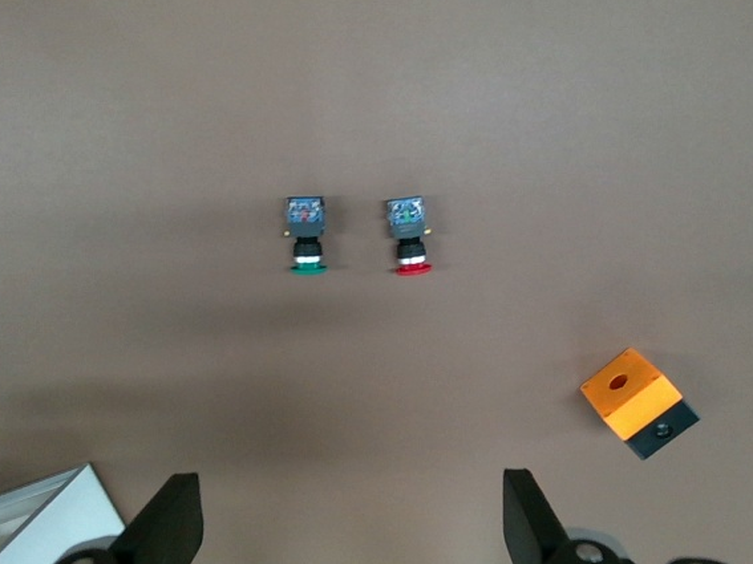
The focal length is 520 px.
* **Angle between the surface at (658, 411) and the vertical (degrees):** 89°
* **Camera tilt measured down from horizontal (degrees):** 75°
